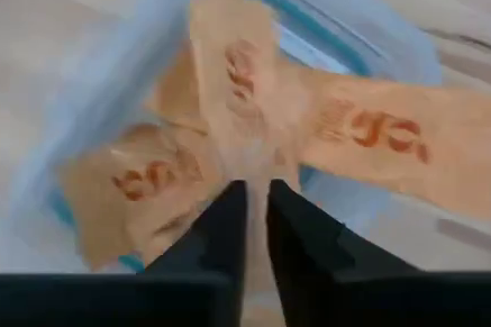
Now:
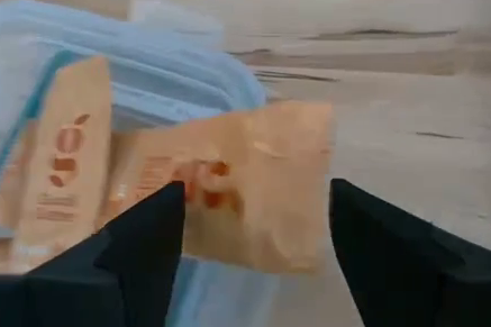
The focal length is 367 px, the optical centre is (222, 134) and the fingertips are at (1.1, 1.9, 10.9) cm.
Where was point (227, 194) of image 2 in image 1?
[415, 145]
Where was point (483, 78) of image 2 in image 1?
out of view
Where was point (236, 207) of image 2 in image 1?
[424, 156]
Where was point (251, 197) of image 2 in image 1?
[438, 154]
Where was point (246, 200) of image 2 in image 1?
[434, 155]
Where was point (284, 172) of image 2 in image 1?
[468, 146]
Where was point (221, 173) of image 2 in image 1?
[410, 130]
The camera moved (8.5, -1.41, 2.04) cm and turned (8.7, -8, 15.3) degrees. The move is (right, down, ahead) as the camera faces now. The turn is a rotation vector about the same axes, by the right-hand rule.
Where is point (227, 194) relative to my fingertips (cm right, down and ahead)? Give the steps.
Match in image 1: (415, 145)
Lens distortion: small
Corrected for the turn = (415, 145) rotated by (-8.7, 8, -15.3) degrees = (490, 140)
Disparity in x = 490 - 227 = 263 px
Pixels from centre = 490 - 222 = 268 px
Depth = (focal length * move right - pixels from centre * move ahead) / disparity = (367 * 8.5 - 268 * 2.04) / 263 = (3119.5 - 546.72) / 263 = 2572.78 / 263 = 9.8 cm
Right of the camera = (x - centre x) * depth / focal length = (227 - 222) * 9.8 / 367 = 0.1 cm
Down from the camera = (y - centre y) * depth / focal length = (194 - 134) * 9.8 / 367 = 1.6 cm
Offset = (right, down, depth) - fingertips = (0.1, 1.6, 9.8) - (1.1, 1.9, 10.9) = (-1.0, -0.3, -1.1) cm
Would closing now pinch that exact spot? yes
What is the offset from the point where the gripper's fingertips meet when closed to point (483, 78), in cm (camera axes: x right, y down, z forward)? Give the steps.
Match in image 1: out of view, so can't triangulate
Estimated depth ≈ 16.8 cm
Right of the camera ≈ 12.1 cm
Down from the camera ≈ -2.6 cm
Offset = (right, down, depth) - fingertips = (12.1, -2.6, 16.8) - (1.1, 1.9, 10.9) = (11.0, -4.5, 5.9) cm
Would closing now pinch that exact spot? no
